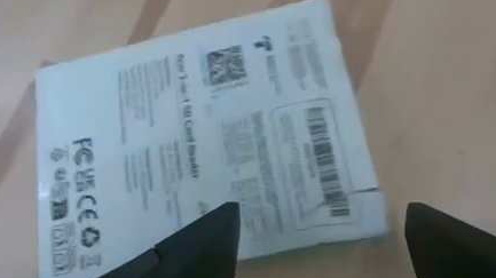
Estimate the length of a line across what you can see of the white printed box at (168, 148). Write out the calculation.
Physical span ≈ 11.3 cm
Edges: (36, 172), (359, 114)
Apparent span = √((359 - 36)² + (172 - 114)²) = 328 px
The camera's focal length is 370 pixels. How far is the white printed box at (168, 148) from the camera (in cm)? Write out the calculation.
Depth = focal length · physical span / apparent span = 370 · 11.3 / 328 = 12.7 cm
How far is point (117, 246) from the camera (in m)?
0.119
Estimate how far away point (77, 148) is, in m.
0.129
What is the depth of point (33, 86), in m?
0.157
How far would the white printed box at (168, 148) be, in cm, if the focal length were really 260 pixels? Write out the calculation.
Depth = focal length · physical span / apparent span = 260 · 11.3 / 328 = 9.0 cm
